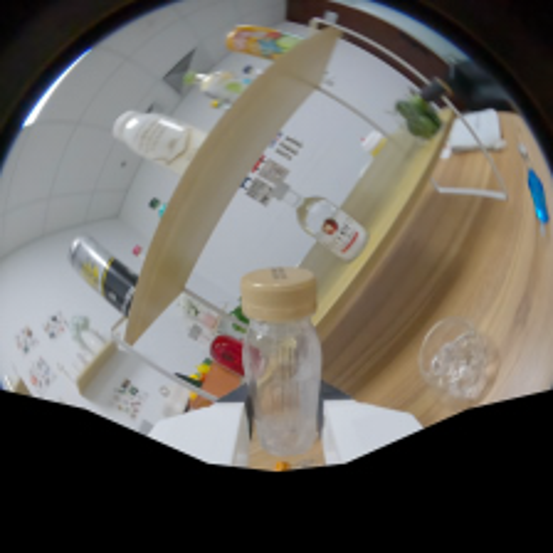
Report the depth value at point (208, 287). 2052mm
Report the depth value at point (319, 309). 207mm
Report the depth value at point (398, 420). 61mm
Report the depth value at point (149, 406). 740mm
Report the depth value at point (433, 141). 142mm
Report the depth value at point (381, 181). 231mm
